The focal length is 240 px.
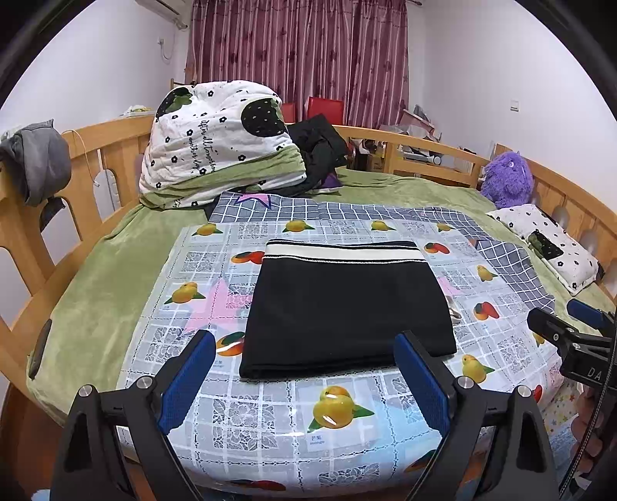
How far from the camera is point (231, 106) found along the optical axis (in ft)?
2.22

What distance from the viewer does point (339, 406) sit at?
0.27 metres

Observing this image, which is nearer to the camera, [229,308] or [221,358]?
[221,358]

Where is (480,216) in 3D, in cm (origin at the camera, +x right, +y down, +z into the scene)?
(85.4, -25.0, 90.4)

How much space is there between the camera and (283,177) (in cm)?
77.6

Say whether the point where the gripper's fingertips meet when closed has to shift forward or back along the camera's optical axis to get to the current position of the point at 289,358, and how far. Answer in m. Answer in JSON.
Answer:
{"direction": "forward", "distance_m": 0.160}

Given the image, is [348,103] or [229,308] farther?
[348,103]

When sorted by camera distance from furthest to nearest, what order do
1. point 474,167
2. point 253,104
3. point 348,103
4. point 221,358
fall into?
point 348,103
point 474,167
point 253,104
point 221,358

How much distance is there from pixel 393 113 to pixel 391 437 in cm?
283.8

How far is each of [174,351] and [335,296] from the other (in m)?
0.28

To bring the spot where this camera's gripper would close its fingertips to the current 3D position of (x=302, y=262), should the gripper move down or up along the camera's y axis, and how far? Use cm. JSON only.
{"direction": "up", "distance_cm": 4.4}

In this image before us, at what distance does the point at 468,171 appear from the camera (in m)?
1.23

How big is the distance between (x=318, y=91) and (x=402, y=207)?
6.277 ft

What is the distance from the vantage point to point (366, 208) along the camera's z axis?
0.80 metres

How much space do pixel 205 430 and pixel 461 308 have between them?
1.661 feet

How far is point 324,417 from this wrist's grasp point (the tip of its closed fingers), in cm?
19.9

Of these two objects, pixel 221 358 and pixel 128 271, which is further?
pixel 128 271

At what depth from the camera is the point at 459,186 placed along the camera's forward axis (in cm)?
124.2

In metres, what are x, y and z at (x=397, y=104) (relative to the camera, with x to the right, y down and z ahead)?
(1.028, -1.810, 2.035)

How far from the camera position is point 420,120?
5.888 feet

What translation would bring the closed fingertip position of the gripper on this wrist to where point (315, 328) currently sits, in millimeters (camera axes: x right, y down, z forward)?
(16, 53, 203)

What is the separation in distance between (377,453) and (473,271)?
0.52 m

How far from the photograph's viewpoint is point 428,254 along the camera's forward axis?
1.874ft

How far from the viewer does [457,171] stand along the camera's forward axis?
3.955 ft

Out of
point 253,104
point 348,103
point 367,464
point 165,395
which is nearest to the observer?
point 165,395

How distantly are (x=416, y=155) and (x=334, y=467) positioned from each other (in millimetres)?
2430

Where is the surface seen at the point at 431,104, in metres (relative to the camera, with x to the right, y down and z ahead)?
(1.373, -1.764, 1.836)
